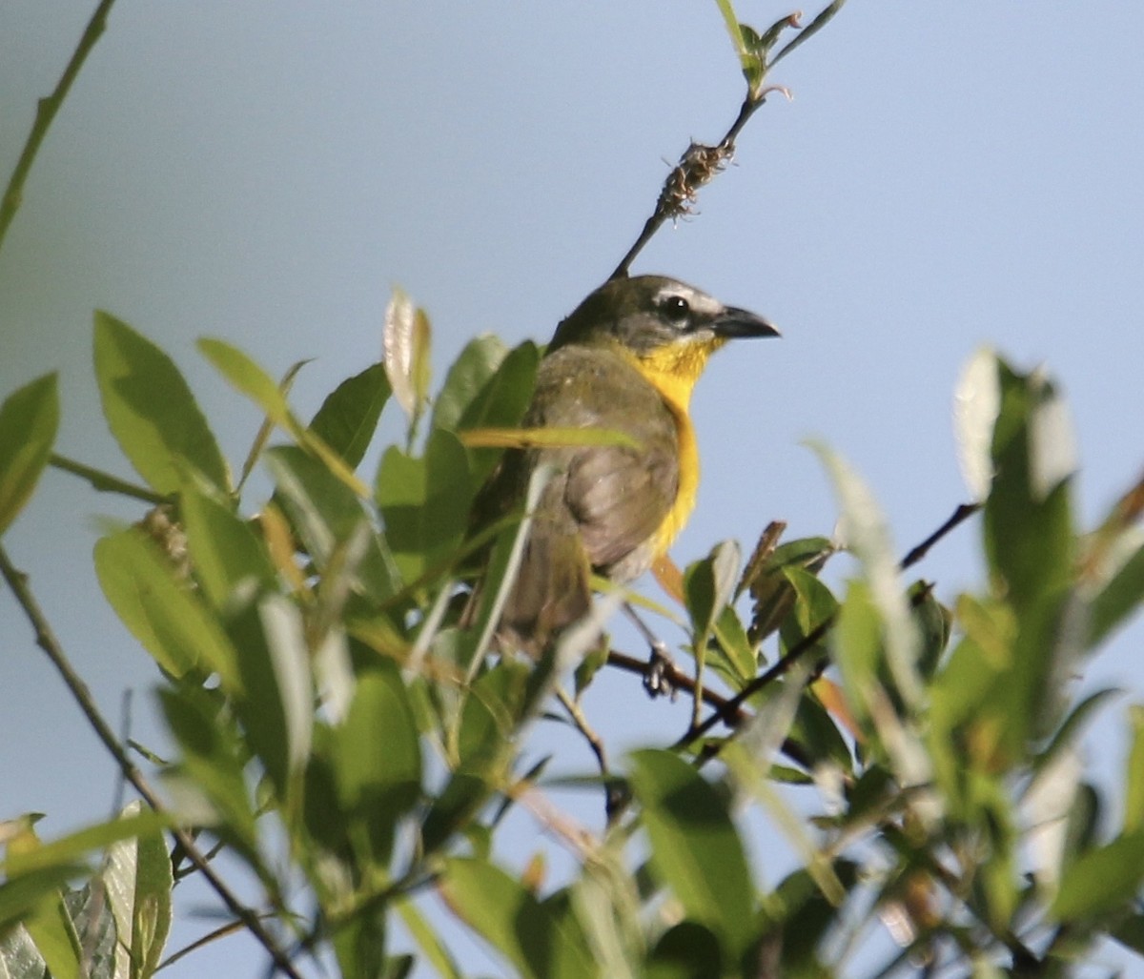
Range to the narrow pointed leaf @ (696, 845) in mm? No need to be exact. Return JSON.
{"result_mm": 734}

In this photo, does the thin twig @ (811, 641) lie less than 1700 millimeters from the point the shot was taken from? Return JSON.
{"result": true}

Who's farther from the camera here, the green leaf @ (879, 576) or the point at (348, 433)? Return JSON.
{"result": "point at (348, 433)"}

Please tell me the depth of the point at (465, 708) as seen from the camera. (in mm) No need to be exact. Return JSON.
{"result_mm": 796}

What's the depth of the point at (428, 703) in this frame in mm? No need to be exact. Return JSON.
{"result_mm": 781}

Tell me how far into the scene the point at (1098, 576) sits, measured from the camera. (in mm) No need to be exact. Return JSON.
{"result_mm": 745}

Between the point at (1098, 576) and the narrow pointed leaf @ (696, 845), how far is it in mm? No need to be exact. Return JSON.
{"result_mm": 136}

